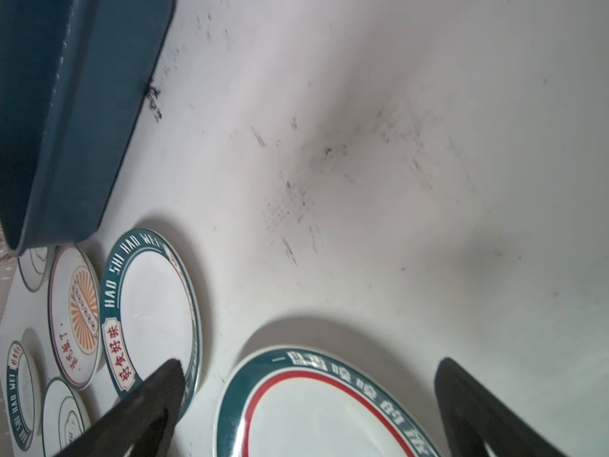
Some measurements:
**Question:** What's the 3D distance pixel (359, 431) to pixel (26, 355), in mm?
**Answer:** Roughly 614 mm.

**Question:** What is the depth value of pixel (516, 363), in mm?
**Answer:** It's 117 mm away.

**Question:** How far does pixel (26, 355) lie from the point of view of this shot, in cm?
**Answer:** About 46.6 cm from the camera.

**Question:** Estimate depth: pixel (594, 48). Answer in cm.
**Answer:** Approximately 10.1 cm.

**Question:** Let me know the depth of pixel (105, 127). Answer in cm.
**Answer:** 26.0 cm or so.

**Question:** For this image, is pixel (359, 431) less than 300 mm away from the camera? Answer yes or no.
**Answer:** yes

